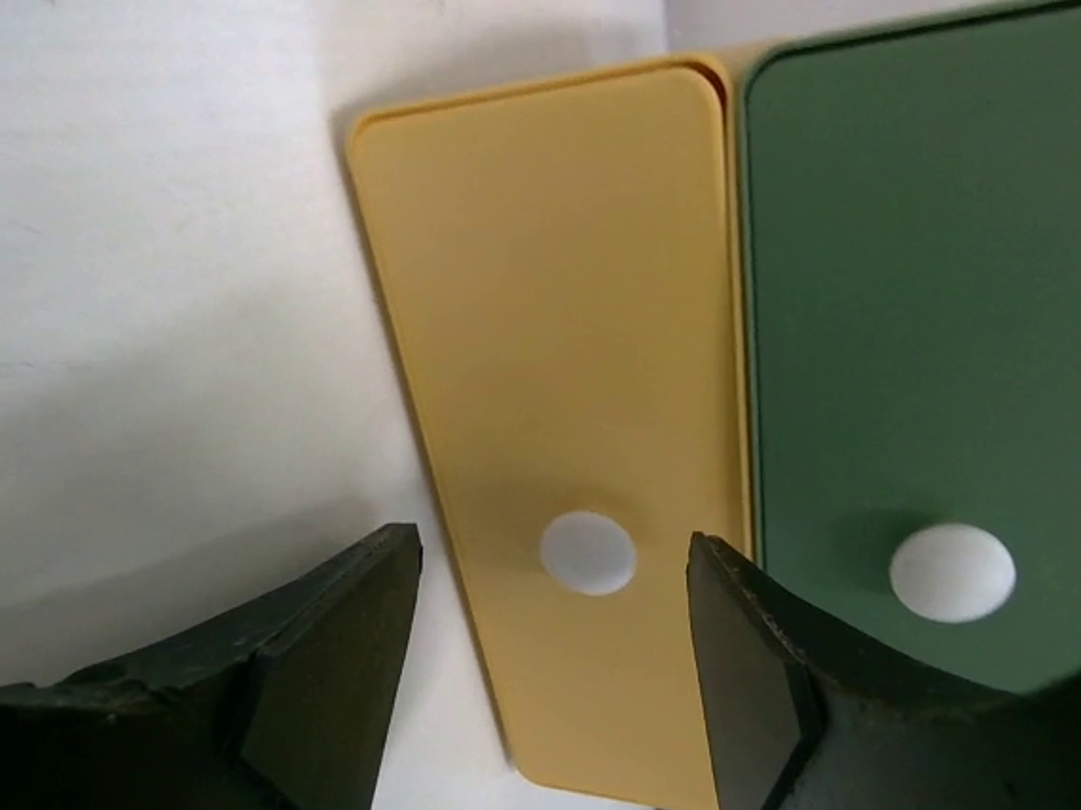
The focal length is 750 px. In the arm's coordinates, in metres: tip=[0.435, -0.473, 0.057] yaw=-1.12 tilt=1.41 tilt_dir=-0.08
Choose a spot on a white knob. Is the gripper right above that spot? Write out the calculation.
White knob: at (952, 570)
Where the gripper would land: (382, 545)
Offset right in the image ≈ 0.009 m
Offset up in the image ≈ -0.004 m
Image right, in the arm's axes = (cos(yaw), sin(yaw)) = (cos(-1.12), sin(-1.12)) = (0.436, -0.900)
Image up, in the arm's axes = (-sin(yaw), cos(yaw)) = (0.900, 0.436)
Move = offset right × image right + offset up × image up = 0.009 × (0.436, -0.900) + (-0.004) × (0.900, 0.436) = (0.000, -0.010) m
Goal = tip + move = (0.435, -0.473) + (0.000, -0.010) = (0.435, -0.483) m
Length of the move = √(0.000² + (-0.010)²) = 0.010 m
Lined up (within 0.02 m)? 0.010 < 0.02, so yes
